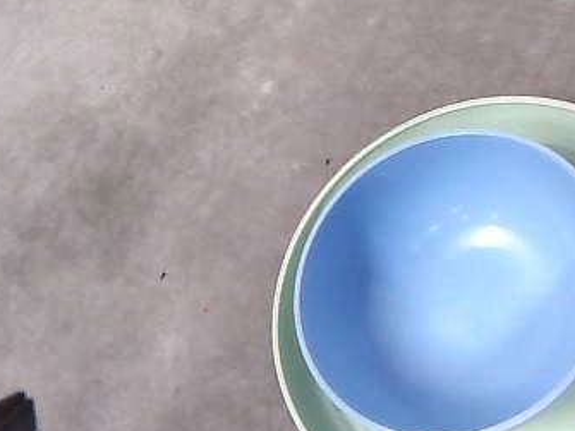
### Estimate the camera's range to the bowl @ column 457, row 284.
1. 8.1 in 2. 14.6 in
2. 14.6 in

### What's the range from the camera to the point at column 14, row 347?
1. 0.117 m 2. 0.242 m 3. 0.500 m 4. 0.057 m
3. 0.500 m

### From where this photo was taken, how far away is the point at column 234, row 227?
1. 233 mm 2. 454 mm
2. 454 mm

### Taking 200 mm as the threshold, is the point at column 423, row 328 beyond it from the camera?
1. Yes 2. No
1. Yes

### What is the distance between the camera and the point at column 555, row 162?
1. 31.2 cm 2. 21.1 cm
1. 31.2 cm

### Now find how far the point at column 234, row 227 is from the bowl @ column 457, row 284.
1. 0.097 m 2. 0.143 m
2. 0.143 m

